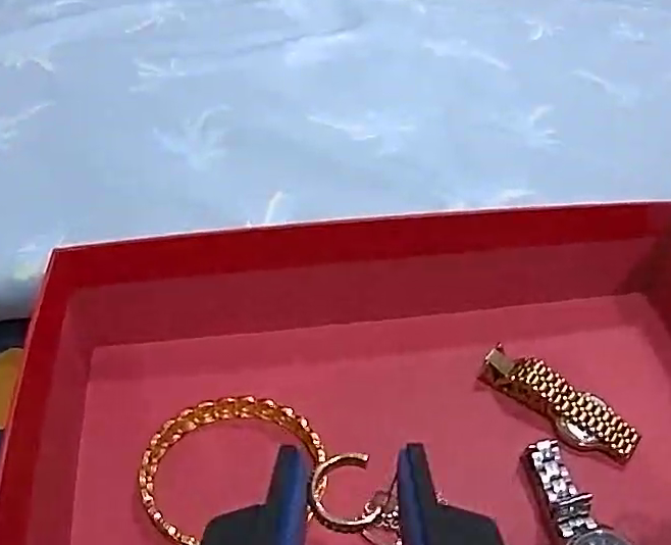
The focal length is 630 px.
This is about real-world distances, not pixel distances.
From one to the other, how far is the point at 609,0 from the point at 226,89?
37.0cm

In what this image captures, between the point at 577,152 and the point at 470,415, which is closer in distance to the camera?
the point at 470,415

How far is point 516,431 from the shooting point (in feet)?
0.663

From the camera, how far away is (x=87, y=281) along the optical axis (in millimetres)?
203

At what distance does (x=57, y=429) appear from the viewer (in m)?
0.177

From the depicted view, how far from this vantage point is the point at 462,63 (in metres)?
0.337

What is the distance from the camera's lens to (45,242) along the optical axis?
0.723 ft

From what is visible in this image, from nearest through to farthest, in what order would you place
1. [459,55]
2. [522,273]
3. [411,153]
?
[522,273] → [411,153] → [459,55]

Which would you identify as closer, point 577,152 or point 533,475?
point 533,475

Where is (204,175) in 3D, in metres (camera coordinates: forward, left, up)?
(0.253, 0.054, 0.040)

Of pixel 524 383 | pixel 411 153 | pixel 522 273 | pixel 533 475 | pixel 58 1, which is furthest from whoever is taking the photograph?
pixel 58 1

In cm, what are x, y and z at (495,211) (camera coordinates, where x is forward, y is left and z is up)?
(21.3, -5.5, 2.1)

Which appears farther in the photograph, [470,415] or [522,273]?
[522,273]

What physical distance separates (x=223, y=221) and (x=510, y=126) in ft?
0.486

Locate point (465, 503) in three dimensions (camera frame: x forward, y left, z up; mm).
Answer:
(183, -40, -71)

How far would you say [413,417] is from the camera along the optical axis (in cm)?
20.7

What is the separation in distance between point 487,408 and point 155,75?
9.45 inches

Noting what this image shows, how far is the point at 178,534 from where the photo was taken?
0.171 m

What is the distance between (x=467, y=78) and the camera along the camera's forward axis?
0.324 meters

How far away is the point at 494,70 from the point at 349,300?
18.5 centimetres

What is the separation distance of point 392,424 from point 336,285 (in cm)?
5.2

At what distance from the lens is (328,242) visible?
211 millimetres
